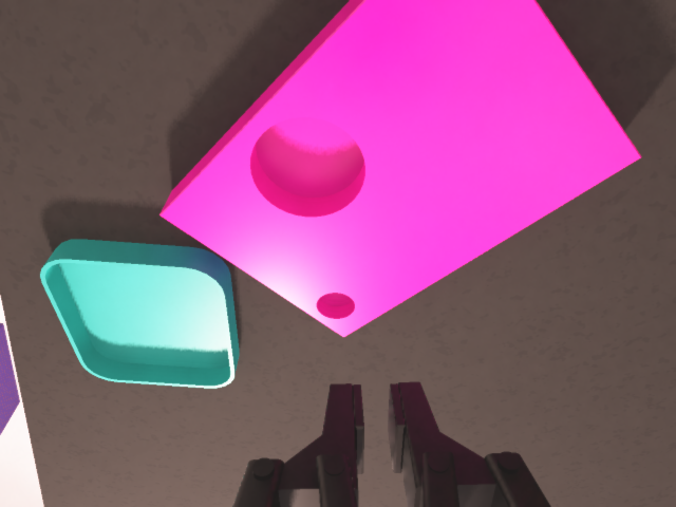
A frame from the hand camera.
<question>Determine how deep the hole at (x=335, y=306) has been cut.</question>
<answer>~0.9 cm</answer>
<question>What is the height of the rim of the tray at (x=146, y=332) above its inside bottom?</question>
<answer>~1.4 cm</answer>
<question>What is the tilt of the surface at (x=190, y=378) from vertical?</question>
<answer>~0 degrees</answer>
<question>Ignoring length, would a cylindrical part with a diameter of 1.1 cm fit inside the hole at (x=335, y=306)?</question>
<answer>yes</answer>
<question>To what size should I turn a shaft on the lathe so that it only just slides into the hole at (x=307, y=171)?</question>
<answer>~4.9 cm</answer>
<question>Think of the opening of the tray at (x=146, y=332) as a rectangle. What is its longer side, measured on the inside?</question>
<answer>~10.6 cm</answer>
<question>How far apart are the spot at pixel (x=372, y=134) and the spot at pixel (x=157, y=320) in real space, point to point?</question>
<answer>~18.7 cm</answer>
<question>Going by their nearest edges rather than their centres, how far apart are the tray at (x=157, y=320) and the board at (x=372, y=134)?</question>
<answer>~1.9 cm</answer>
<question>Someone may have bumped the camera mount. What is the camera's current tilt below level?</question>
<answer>~48 degrees</answer>
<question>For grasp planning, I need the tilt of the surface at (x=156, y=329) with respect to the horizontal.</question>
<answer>~0 degrees</answer>
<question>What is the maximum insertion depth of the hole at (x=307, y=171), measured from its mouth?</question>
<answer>~1.5 cm</answer>
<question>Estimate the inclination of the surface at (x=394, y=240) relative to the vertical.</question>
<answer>~90 degrees</answer>
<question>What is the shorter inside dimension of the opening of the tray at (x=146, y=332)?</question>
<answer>~9.3 cm</answer>
